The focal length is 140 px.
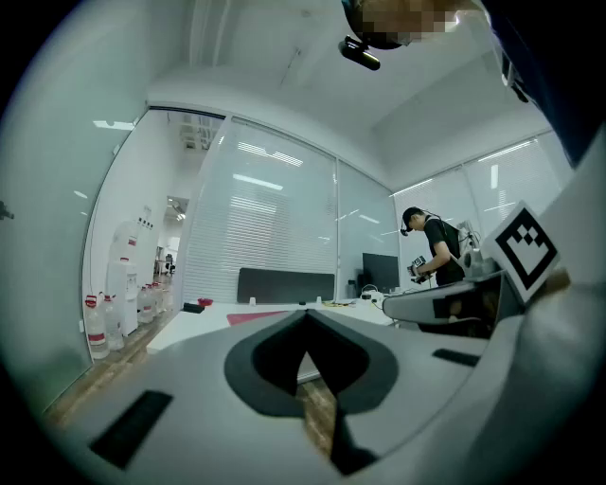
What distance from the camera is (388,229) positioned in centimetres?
184.5

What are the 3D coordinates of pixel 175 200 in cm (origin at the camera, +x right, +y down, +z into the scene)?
(-268.6, -88.2, 231.4)

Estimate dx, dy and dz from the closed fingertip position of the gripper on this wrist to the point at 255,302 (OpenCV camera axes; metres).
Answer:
(-0.348, 0.358, 0.798)

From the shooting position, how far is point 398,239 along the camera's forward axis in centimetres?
193.9

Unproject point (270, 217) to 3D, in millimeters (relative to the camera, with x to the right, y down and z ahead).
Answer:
(-269, -197, 1087)

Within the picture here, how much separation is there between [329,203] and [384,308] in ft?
4.382

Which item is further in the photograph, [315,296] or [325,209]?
[325,209]

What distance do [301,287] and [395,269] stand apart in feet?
3.716

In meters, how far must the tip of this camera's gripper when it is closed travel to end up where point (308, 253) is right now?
1.085

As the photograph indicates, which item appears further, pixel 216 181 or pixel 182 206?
pixel 182 206

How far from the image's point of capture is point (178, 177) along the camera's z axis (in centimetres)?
225.2

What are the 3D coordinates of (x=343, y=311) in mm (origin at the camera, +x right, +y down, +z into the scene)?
(266, 477, 920)

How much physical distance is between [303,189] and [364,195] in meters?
0.879

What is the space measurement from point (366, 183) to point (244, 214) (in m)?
1.619

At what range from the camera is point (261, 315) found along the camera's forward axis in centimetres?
71.7

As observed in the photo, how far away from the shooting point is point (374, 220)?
1.711 m

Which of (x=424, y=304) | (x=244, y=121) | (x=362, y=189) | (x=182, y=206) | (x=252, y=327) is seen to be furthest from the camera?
(x=182, y=206)

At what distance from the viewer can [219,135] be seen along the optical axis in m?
0.939

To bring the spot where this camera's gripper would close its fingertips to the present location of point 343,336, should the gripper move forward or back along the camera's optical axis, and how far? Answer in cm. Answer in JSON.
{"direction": "back", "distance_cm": 4.5}

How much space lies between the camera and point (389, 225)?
1.871 m

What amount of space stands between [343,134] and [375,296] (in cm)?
215.4

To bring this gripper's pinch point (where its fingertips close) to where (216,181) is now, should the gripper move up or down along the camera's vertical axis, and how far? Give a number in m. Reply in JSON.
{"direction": "up", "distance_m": 0.513}

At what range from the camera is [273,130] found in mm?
1208

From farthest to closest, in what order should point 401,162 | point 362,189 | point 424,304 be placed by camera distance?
1. point 401,162
2. point 362,189
3. point 424,304

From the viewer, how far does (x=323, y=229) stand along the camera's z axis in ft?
4.273

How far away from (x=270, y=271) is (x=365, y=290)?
87.8cm
